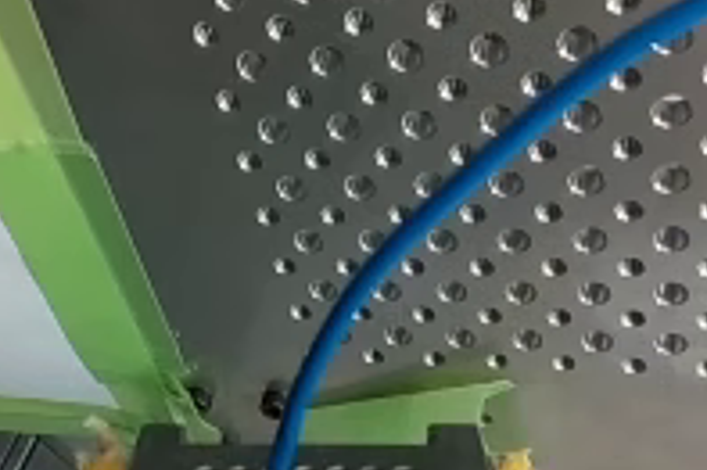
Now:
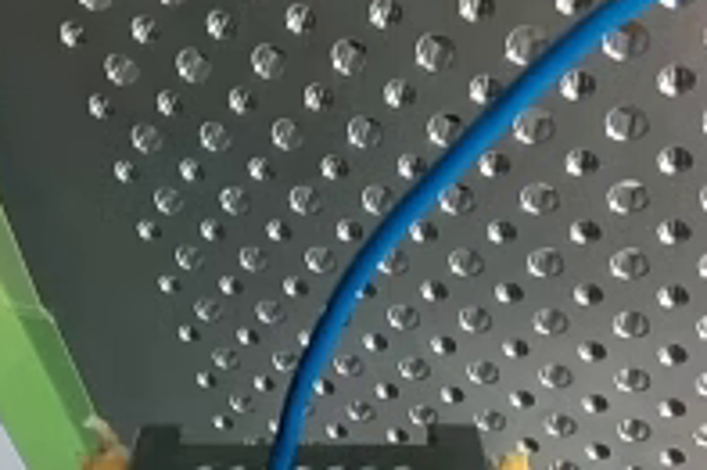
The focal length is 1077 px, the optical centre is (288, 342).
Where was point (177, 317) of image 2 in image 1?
[236, 140]
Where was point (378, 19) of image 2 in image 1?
out of view
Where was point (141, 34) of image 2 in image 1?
out of view
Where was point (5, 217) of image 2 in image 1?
[41, 30]
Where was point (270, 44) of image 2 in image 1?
out of view
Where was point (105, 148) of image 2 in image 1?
out of view
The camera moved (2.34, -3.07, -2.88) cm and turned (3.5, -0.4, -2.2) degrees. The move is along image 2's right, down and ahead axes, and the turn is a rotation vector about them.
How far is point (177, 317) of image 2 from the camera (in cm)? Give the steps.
Same point in image 1: (236, 140)
Lens distortion: small
Without the rotation = (236, 140) rotated by (-3.5, 0.4, 2.2) degrees = (250, 206)
Shift in y = 206 - 317 = -111 px
Pixels from centre = 206 - 342 = -136 px
Depth = (focal length * move down - pixels from centre * move ahead) / shift = (1077 * (-3.07) - (-136) * (-2.88)) / (-111) = (-3306.39 - 391.68) / (-111) = -3698.07 / (-111) = 33.3 cm
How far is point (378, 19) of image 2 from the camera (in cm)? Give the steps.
Same point in image 1: out of view, so can't triangulate
Estimated depth ~ 24.3 cm
